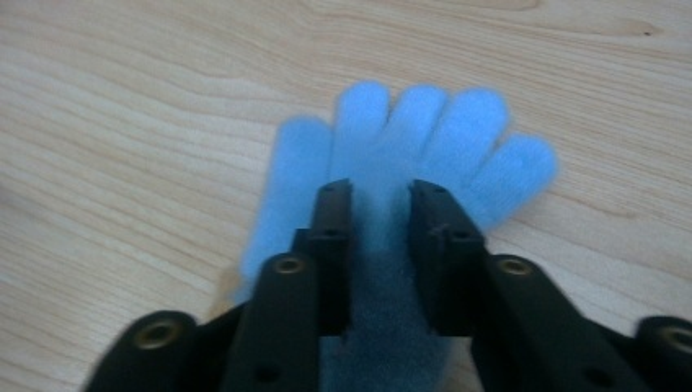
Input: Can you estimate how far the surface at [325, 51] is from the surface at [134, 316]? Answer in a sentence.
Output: I'd say 12.1 centimeters.
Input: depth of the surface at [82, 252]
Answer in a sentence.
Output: I'd say 11.6 centimeters.
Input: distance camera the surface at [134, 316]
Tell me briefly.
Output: Close to 10.7 centimeters.
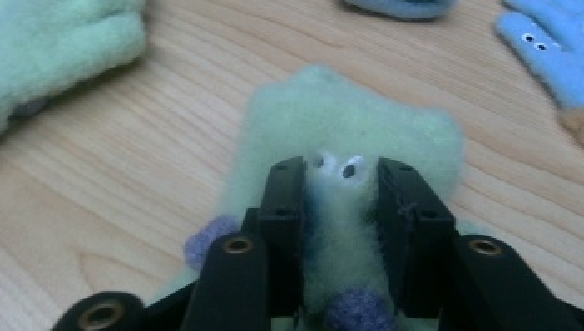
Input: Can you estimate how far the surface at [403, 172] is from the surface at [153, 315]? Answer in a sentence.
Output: I'd say 6.4 centimeters.
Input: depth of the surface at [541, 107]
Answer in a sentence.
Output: I'd say 14.6 centimeters.
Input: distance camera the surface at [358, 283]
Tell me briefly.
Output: Close to 8.3 centimeters.
